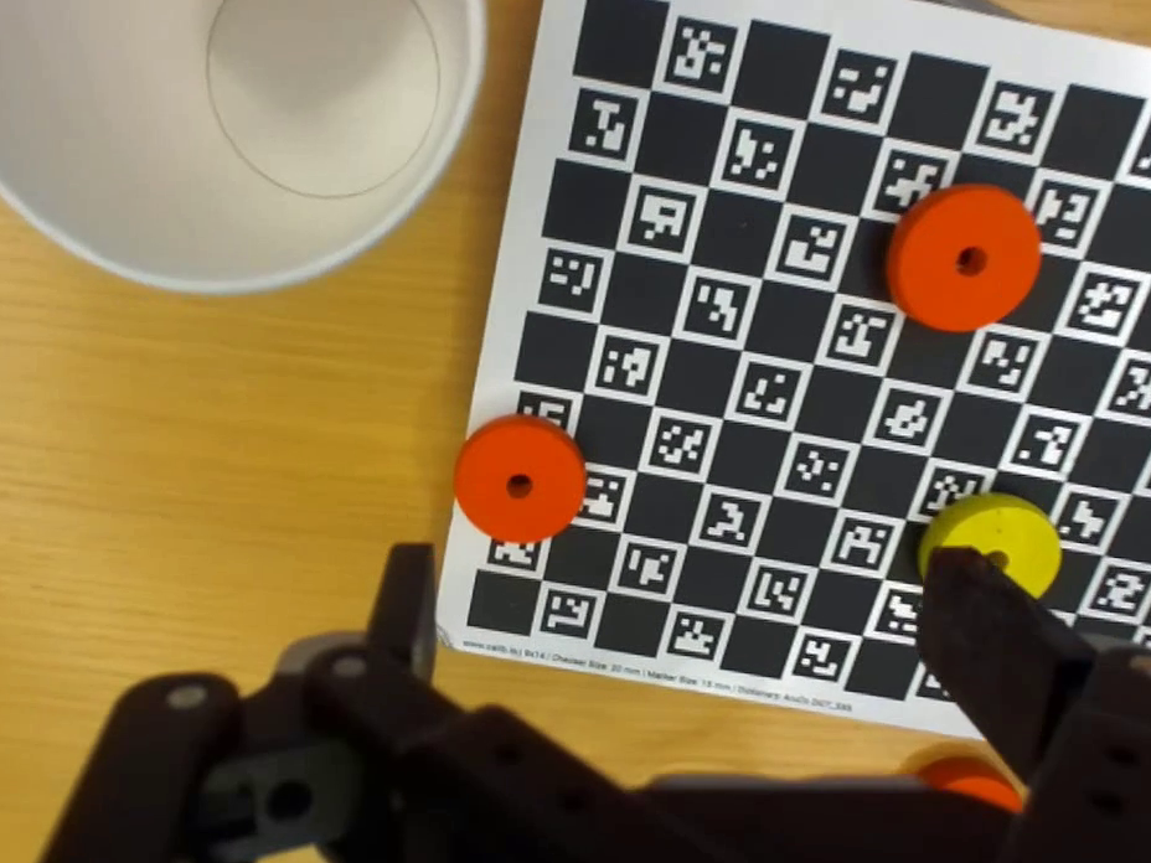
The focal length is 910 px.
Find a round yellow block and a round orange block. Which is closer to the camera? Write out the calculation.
Round yellow block: pixel (987, 522), depth ~ 25.3 cm
Round orange block: pixel (966, 239), depth ~ 22.7 cm
Depths: 22.7 < 25.3
Closer to the camera: round orange block
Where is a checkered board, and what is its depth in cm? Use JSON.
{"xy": [746, 125], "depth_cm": 22.9}
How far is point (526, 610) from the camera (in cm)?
27.8
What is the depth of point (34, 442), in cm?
27.3
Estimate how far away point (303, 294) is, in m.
0.260
